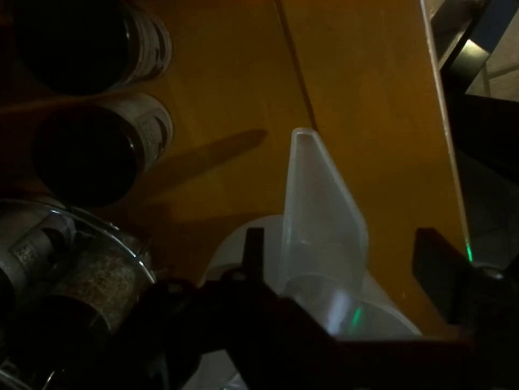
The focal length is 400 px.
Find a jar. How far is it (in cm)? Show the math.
Pixel: (101, 141)
Opposite edges: (93, 104), (116, 200)
Size in pixels = √((116 - 93)² + (200 - 104)²) = 99 px
Actual size ≈ 4.3 cm
Depth = focal length · actual size / size in pixels = 400 · 4.3 / 99 = 17.4 cm
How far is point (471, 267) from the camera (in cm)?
12.9
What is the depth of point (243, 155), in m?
0.260
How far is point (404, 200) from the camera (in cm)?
27.3
